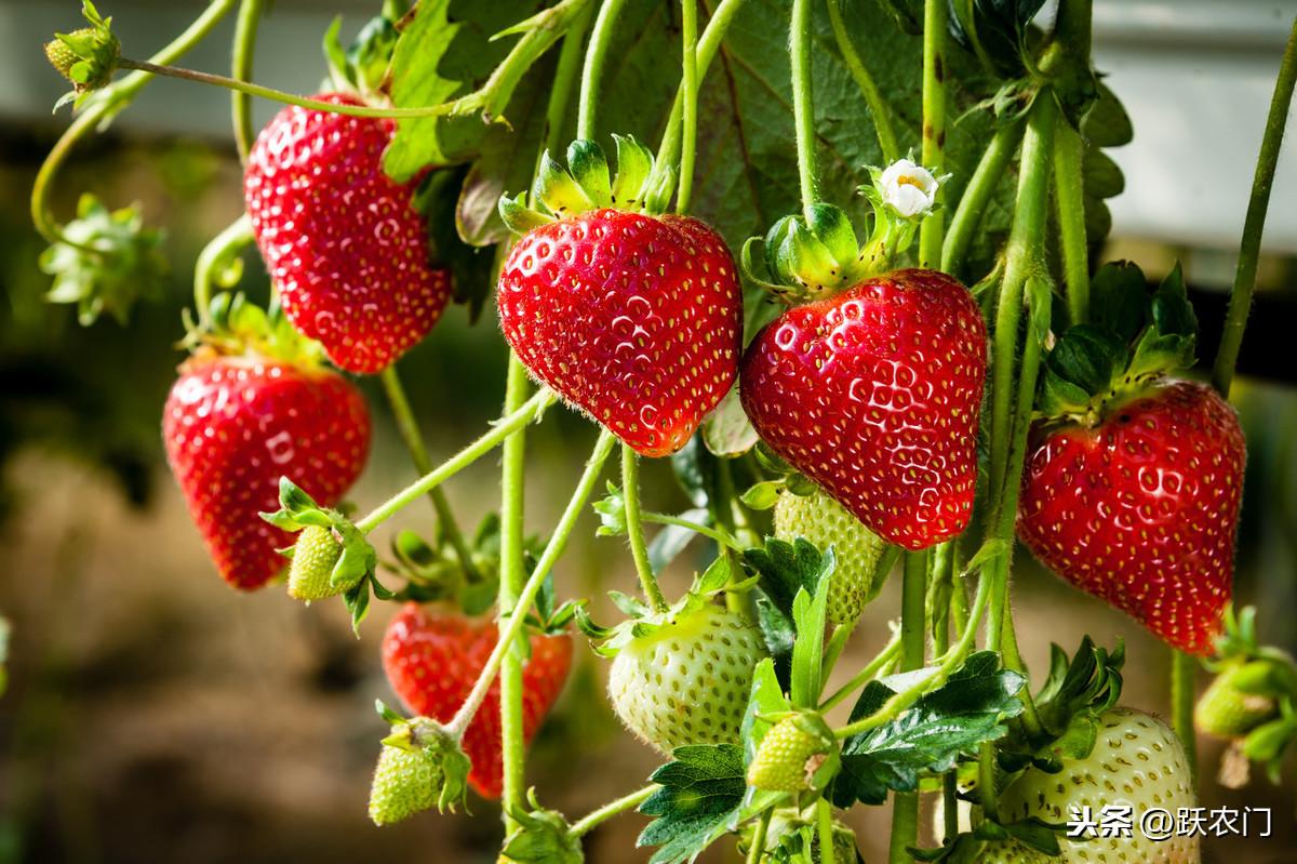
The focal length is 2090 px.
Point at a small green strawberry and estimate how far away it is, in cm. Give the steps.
Position in the image: (843, 544)
Edges: (786, 489), (868, 601)
Size in pixels = √((868 − 786)² + (601 − 489)²) = 139 px
Actual size ≈ 2.0 cm
Depth = focal length × actual size ÷ size in pixels = 2090 × 2.0 ÷ 139 = 30.1 cm
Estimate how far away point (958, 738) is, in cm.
26.7
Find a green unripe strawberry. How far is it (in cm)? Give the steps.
Position in the image: (686, 677)
Edges: (625, 725), (753, 625)
Size in pixels = √((753 − 625)² + (725 − 625)²) = 162 px
Actual size ≈ 2.4 cm
Depth = focal length × actual size ÷ size in pixels = 2090 × 2.4 ÷ 162 = 31.0 cm
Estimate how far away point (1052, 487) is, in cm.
30.4
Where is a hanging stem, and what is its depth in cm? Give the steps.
Position in the image: (534, 579)
Edges: (456, 734), (610, 434)
Size in pixels = √((610 − 456)² + (734 − 434)²) = 337 px
Actual size ≈ 4.9 cm
Depth = focal length × actual size ÷ size in pixels = 2090 × 4.9 ÷ 337 = 30.4 cm
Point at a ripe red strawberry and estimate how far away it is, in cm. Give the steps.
Position in the image: (343, 236)
Edges: (291, 106), (391, 361)
Size in pixels = √((391 − 291)² + (361 − 106)²) = 274 px
Actual size ≈ 4.7 cm
Depth = focal length × actual size ÷ size in pixels = 2090 × 4.7 ÷ 274 = 35.9 cm
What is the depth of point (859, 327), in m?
0.280
